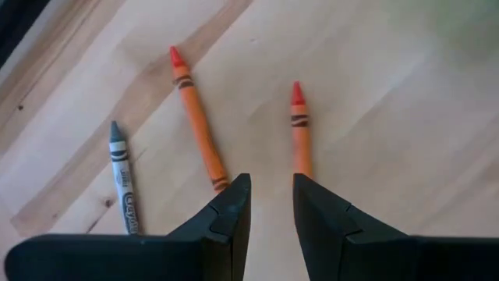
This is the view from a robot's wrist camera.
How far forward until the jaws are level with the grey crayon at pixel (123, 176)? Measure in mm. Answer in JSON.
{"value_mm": 39}
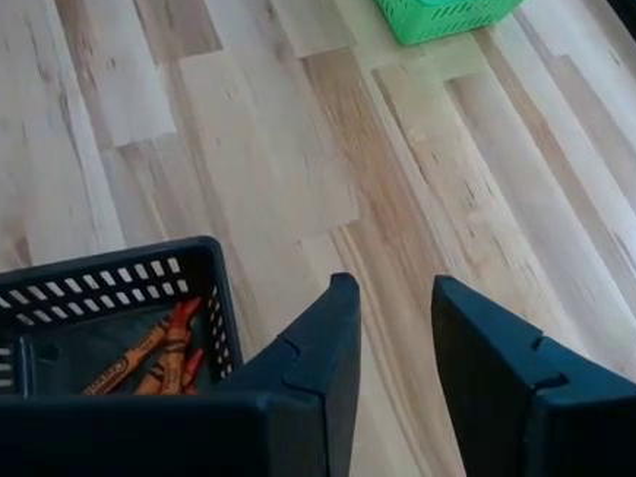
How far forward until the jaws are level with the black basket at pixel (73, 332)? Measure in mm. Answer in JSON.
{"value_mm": 97}
